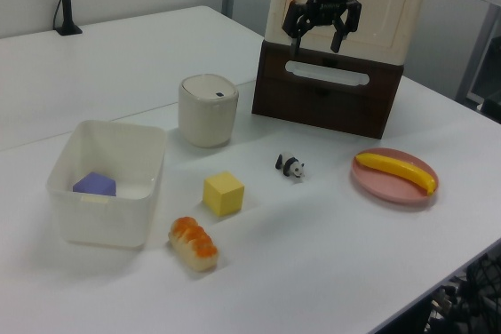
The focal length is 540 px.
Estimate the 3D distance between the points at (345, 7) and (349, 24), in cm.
5.3
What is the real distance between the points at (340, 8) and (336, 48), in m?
0.090
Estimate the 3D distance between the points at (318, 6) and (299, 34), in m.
0.060
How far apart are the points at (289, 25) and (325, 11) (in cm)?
7.2
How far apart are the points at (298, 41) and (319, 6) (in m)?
0.075
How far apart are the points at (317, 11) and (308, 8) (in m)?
0.019
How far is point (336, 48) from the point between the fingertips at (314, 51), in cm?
4.5
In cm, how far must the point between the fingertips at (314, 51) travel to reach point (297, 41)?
5.8
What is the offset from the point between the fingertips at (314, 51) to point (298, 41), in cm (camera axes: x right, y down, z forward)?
-3.8, -1.4, -4.2
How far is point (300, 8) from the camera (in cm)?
98.9
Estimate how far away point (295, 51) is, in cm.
105.3
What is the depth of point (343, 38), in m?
1.072
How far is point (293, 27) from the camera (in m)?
1.010
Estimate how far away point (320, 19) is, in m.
1.011
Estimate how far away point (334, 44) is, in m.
1.088
